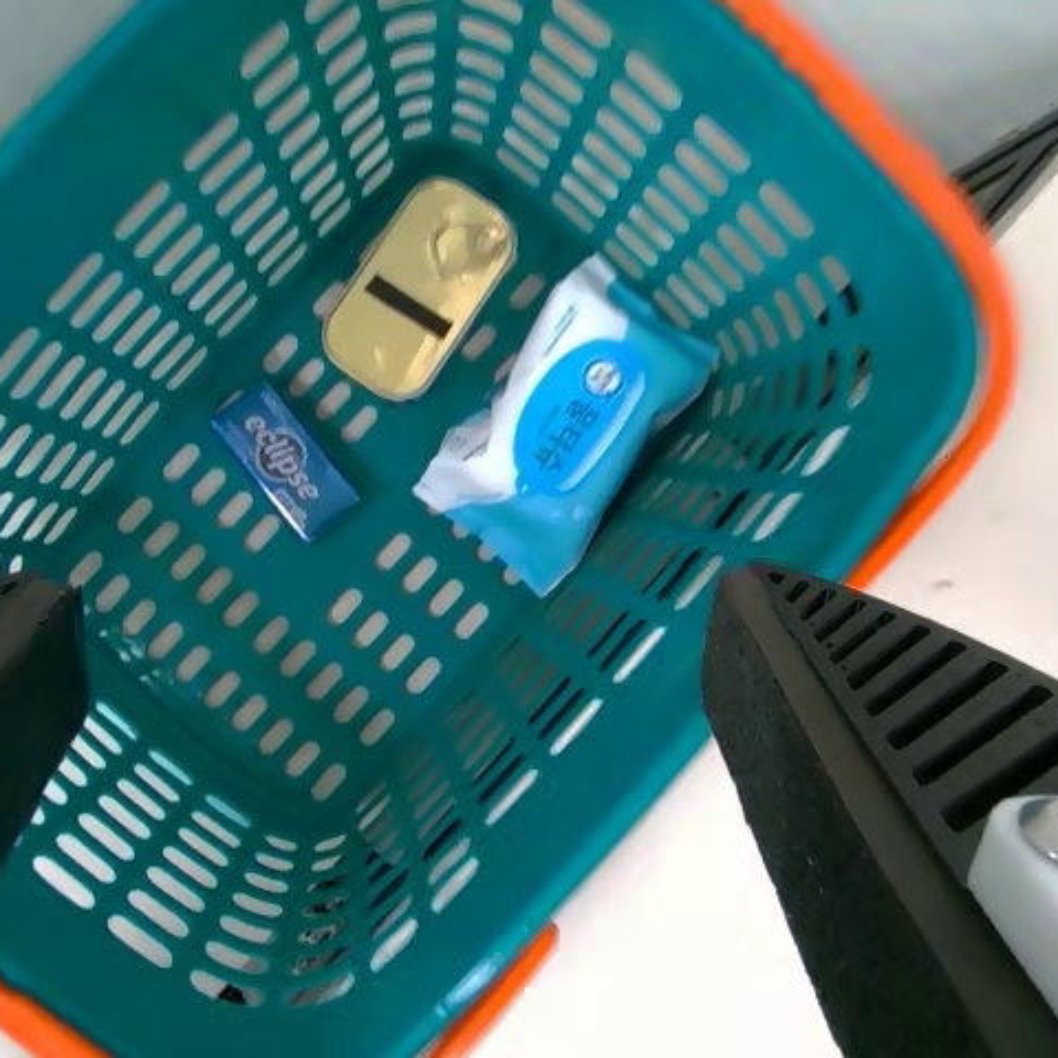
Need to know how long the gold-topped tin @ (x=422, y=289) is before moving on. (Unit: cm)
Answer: 10.3 cm or so.
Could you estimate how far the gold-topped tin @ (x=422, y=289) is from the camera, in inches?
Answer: 15.6 in or so.
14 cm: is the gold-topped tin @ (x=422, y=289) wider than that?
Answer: No.
